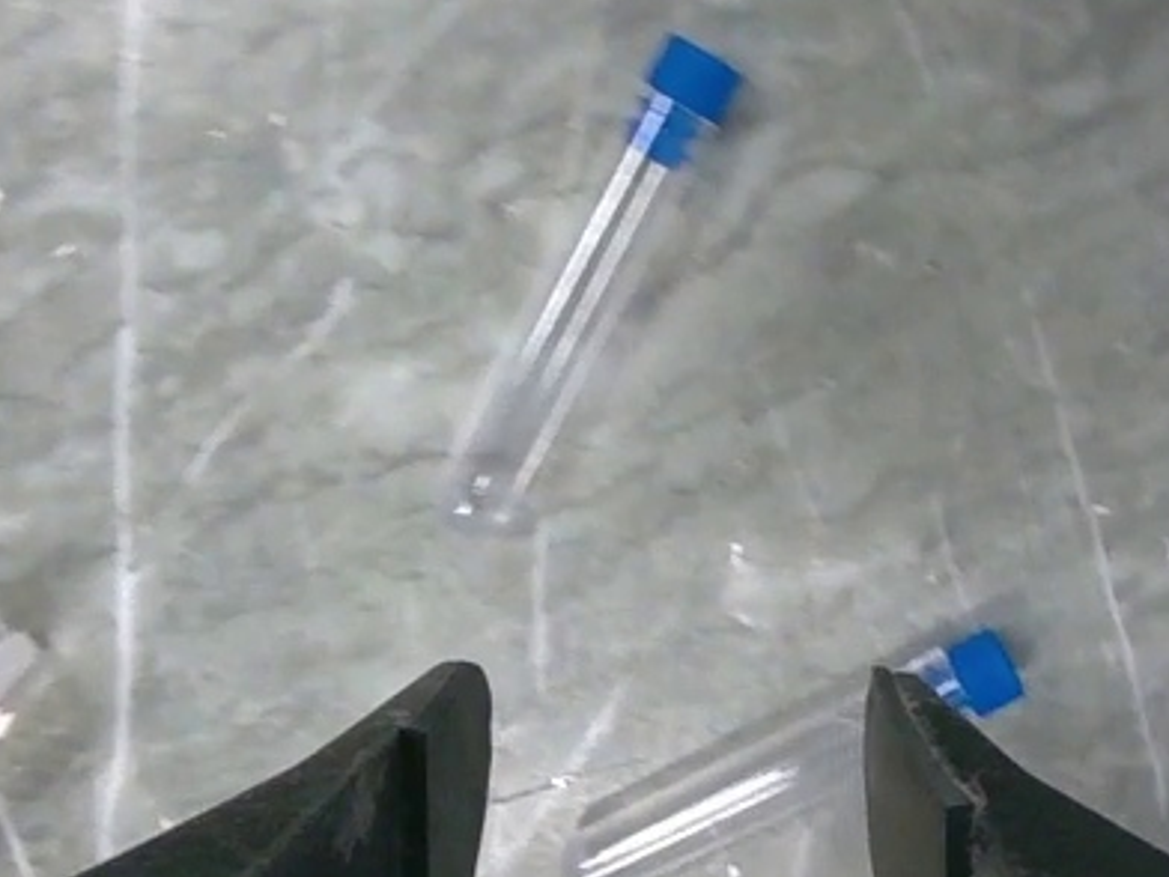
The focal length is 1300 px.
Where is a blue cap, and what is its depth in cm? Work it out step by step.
Position in the image: (699, 82)
Endpoints: (654, 161), (709, 51)
Apparent size = √((709 − 654)² + (161 − 51)²) = 123 px
Physical size ≈ 1.8 cm
Depth = focal length × physical size ÷ apparent size = 1300 × 1.8 ÷ 123 = 19.0 cm
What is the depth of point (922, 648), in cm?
21.4
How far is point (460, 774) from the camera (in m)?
0.146
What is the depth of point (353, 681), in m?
0.228
